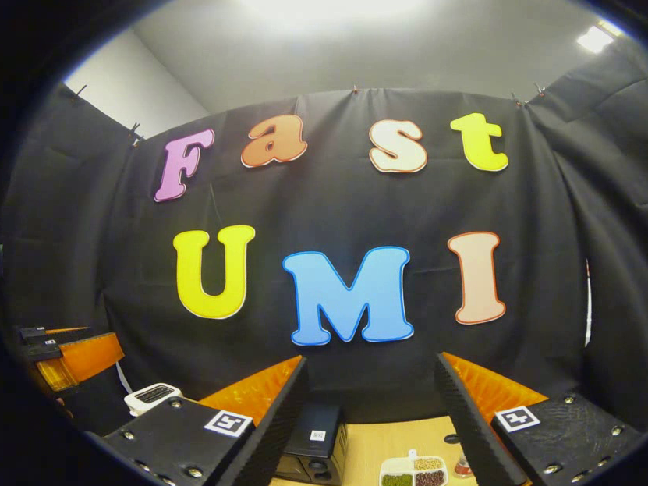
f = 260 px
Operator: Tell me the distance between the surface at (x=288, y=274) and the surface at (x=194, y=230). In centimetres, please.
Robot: 37 cm
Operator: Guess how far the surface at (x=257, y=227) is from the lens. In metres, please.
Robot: 0.72 m
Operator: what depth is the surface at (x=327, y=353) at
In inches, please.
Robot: 25 in
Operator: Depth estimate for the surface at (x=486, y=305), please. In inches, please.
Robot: 23 in
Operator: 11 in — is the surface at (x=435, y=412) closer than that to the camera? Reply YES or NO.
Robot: NO
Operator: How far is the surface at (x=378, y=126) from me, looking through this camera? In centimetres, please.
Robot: 74 cm
